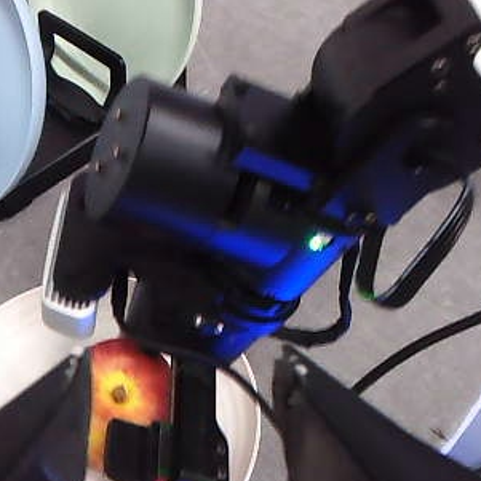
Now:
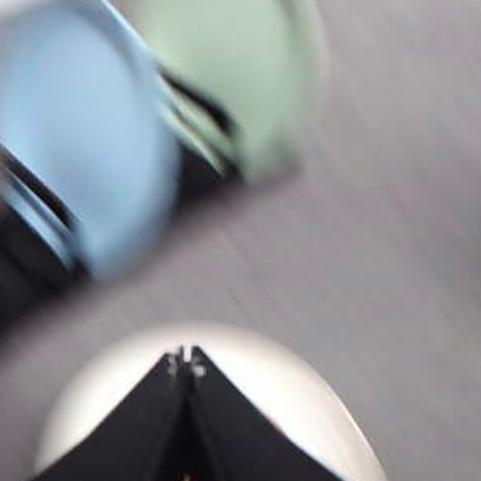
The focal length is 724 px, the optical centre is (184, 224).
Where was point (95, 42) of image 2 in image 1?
out of view
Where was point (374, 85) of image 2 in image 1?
[267, 21]
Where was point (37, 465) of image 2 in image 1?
out of view
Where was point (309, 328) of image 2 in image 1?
hidden
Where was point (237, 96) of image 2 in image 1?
[121, 33]
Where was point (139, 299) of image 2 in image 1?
[25, 247]
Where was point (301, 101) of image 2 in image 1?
[185, 36]
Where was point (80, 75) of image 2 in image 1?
out of view
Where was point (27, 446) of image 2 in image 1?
out of view
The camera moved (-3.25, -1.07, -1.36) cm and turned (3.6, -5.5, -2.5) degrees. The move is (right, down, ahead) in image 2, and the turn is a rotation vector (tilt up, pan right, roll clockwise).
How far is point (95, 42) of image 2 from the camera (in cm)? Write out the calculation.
In image 1: out of view, so can't triangulate
Depth ≈ 54.8 cm
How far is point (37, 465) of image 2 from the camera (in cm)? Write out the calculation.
In image 1: out of view, so can't triangulate
Depth ≈ 47.4 cm
